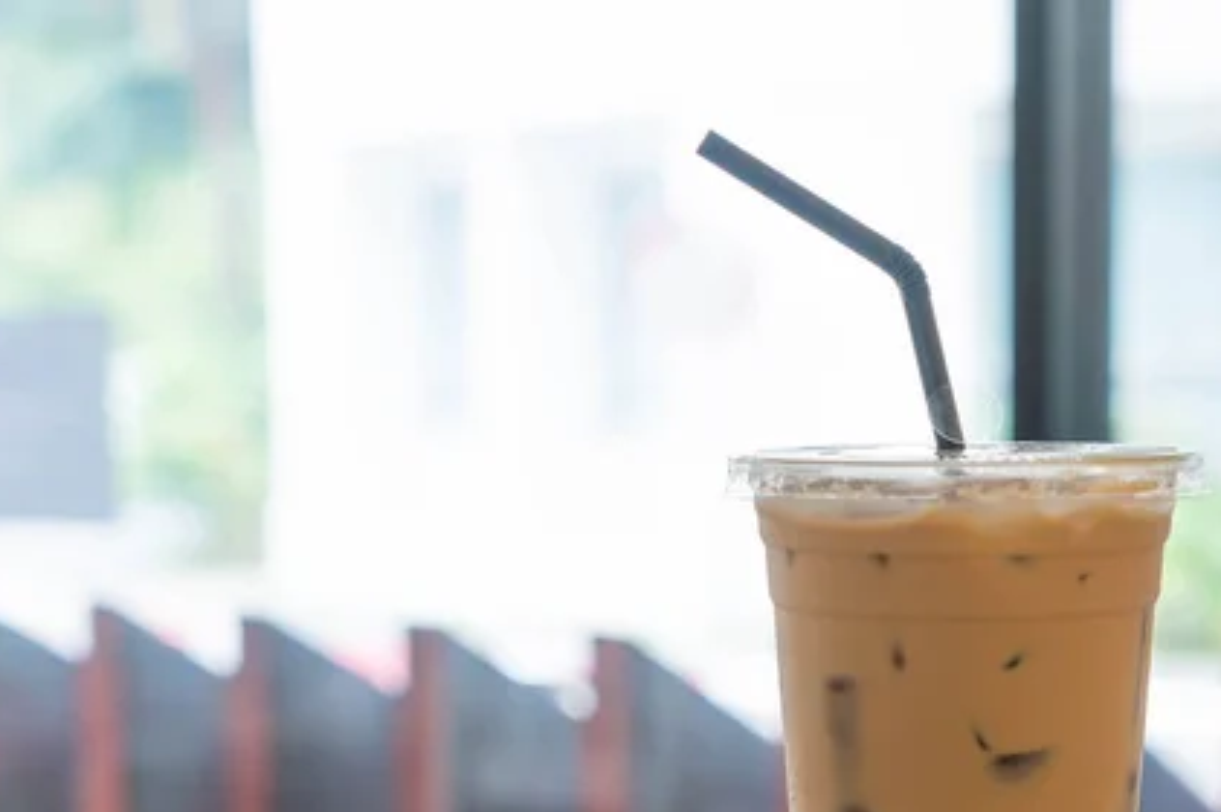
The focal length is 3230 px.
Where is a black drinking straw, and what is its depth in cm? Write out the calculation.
Position in the image: (874, 256)
Edge pixels: (720, 134), (964, 448)
Size in the image = √((964 − 720)² + (448 − 134)²) = 398 px
True size ≈ 8.4 cm
Distance = focal length × true size ÷ size in the image = 3230 × 8.4 ÷ 398 = 68.2 cm
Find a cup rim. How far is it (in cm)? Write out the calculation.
Position in the image: (964, 471)
Edge pixels: (732, 471), (1196, 465)
Size in the image = √((1196 − 732)² + (471 − 465)²) = 464 px
True size ≈ 9.6 cm
Distance = focal length × true size ÷ size in the image = 3230 × 9.6 ÷ 464 = 66.8 cm
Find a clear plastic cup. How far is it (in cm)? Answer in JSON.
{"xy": [964, 735], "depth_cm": 66.7}
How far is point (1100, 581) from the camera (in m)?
0.676
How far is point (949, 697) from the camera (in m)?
0.666
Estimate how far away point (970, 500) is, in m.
0.660
